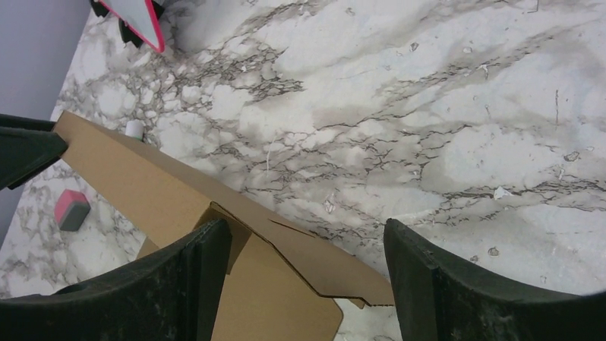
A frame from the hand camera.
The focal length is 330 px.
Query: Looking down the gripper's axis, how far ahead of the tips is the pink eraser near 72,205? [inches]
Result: roughly 7.0 inches
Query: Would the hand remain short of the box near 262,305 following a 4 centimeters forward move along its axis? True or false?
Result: false
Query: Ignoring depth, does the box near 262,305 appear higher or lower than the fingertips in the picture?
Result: lower
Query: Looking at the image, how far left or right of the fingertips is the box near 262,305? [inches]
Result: left 1.6 inches
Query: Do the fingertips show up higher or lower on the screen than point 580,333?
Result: higher
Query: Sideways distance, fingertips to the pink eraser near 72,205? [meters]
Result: left 0.322 meters
